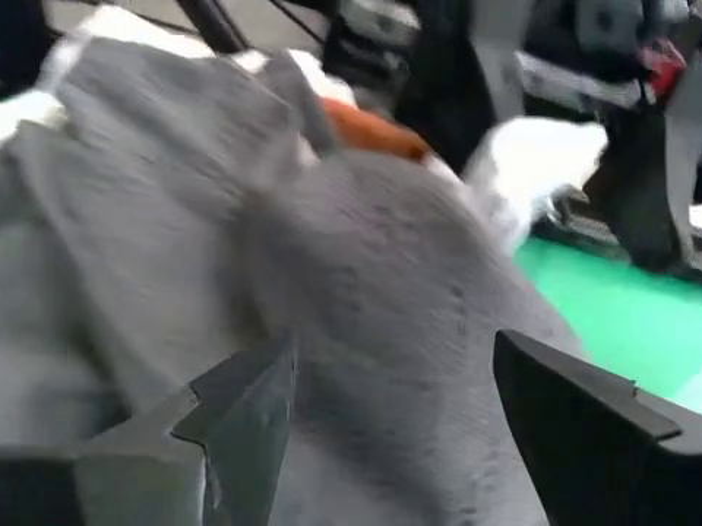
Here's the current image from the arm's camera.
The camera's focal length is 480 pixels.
The dark grey towel located at <378, 249> is how far from the camera, in meters? -> Relative to the camera, the dark grey towel located at <378, 249> sits at a depth of 0.165 meters.
Please give distance of the point at <180, 347> from the point at <101, 238>. Measure in meters. -> The real-world distance between the point at <180, 347> and the point at <101, 238> is approximately 0.052 meters.
the point at <686, 282> or the point at <101, 238> nearer to camera -> In the depth comparison of the point at <686, 282> and the point at <101, 238>, the closer one is the point at <101, 238>.
How far is the point at <455, 120> from the dark grey towel located at <378, 249>, in meters? -> The actual distance between the point at <455, 120> and the dark grey towel located at <378, 249> is close to 0.056 meters.
The point at <306, 107> closer than the point at <180, 347>? Return a boolean. -> False
How far is the point at <455, 120> from where the picture was taken, in meters? -> The camera depth at the point at <455, 120> is 0.174 meters.
